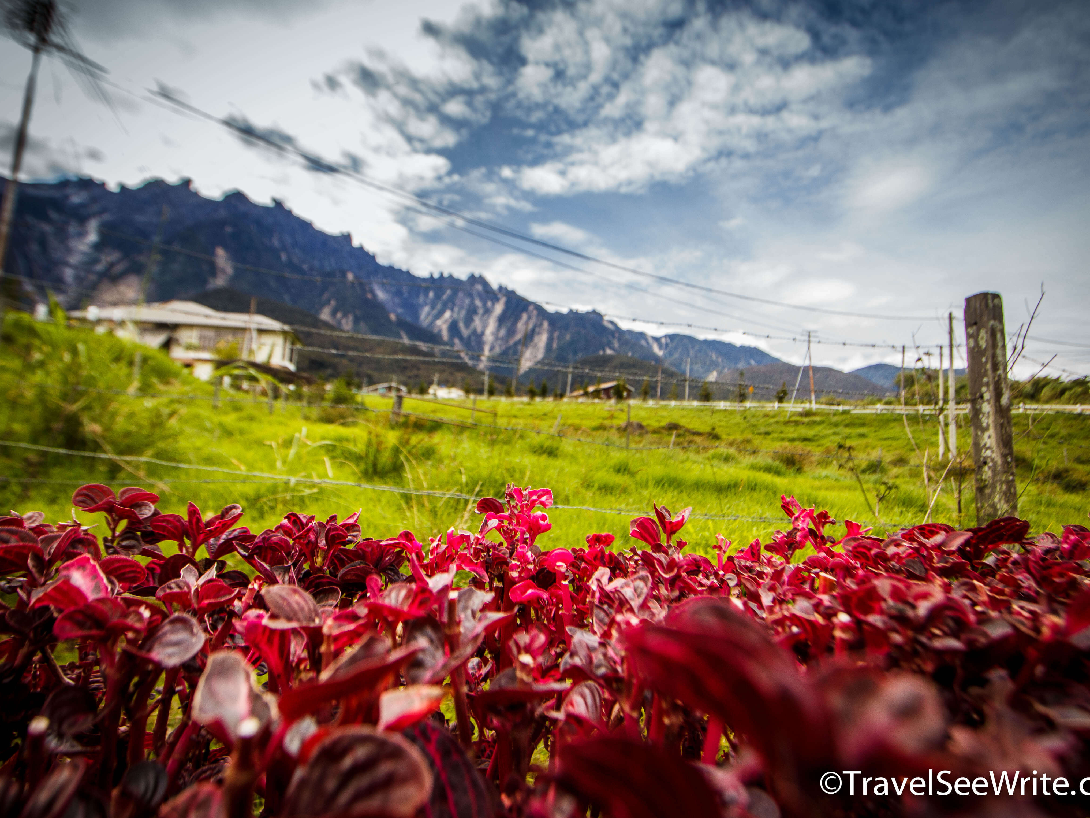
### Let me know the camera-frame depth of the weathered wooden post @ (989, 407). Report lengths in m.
~2.51 metres

